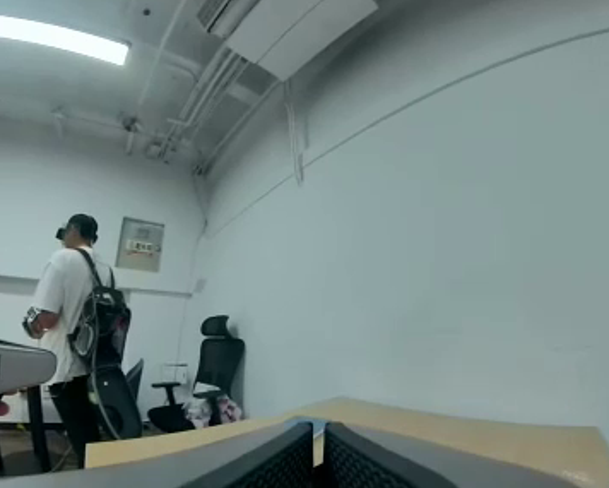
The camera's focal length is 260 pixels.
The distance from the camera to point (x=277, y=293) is 63.5 inches.
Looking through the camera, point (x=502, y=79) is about 33.7 inches away.
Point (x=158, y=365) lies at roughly 87.0 inches from the camera.
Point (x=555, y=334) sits 21.2 inches from the camera.
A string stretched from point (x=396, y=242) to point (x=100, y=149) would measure 112.9 inches.
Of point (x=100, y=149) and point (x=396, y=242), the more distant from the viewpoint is point (x=100, y=149).
